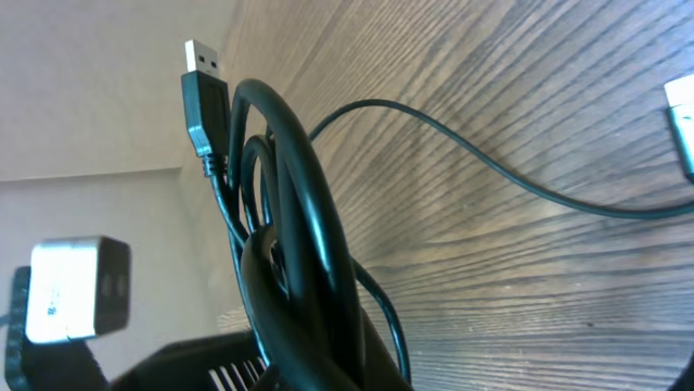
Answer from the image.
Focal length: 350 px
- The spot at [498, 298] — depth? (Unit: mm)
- 225 mm
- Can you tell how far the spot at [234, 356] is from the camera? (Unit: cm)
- 16.0 cm
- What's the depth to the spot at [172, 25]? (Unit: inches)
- 18.7 in
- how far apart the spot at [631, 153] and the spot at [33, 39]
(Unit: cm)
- 60.9 cm
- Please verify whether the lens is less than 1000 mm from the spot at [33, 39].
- Yes
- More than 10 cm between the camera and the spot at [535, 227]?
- Yes
